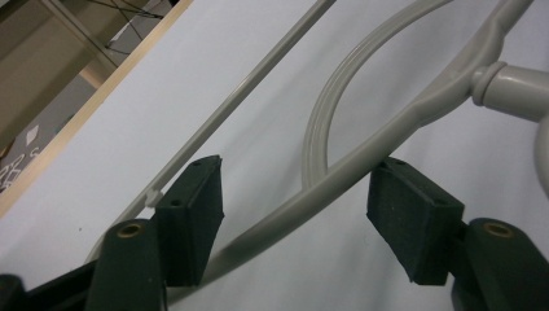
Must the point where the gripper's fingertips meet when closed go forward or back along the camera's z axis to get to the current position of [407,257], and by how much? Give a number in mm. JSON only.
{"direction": "back", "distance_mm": 34}

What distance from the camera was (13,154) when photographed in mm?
1891

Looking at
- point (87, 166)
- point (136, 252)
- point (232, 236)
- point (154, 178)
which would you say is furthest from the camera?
point (87, 166)

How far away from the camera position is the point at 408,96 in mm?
202

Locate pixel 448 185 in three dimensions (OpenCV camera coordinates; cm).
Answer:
(10.0, 1.7, 16.0)

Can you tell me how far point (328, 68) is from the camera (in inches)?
9.81

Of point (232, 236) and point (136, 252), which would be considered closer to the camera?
point (136, 252)

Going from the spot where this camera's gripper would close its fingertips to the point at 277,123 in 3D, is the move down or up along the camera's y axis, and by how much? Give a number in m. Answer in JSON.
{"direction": "up", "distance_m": 0.034}

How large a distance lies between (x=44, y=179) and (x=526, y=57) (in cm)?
46.7

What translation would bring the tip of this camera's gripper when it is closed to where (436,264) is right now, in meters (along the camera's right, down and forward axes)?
(0.033, 0.021, -0.040)

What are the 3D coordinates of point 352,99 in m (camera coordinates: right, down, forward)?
(0.061, -0.044, 0.220)

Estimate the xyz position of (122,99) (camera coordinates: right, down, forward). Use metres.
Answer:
(-0.196, -0.073, 0.359)

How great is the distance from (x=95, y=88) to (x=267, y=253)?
2.204 meters

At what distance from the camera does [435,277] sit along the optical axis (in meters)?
0.074

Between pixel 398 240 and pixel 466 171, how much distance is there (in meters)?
0.107

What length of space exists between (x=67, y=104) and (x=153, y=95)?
2.077 metres

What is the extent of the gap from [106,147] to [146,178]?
0.303ft

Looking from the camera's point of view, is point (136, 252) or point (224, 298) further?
point (224, 298)

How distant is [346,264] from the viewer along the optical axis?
0.157m

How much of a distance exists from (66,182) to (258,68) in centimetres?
24.5

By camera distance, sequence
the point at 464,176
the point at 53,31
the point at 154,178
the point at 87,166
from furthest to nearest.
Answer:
the point at 53,31, the point at 87,166, the point at 154,178, the point at 464,176

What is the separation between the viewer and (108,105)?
0.365 meters

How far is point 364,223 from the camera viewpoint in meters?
0.165

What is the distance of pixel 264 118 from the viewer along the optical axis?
0.244 metres

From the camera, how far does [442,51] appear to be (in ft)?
0.697

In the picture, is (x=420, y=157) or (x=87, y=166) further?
(x=87, y=166)

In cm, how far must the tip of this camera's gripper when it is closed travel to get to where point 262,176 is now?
10.1
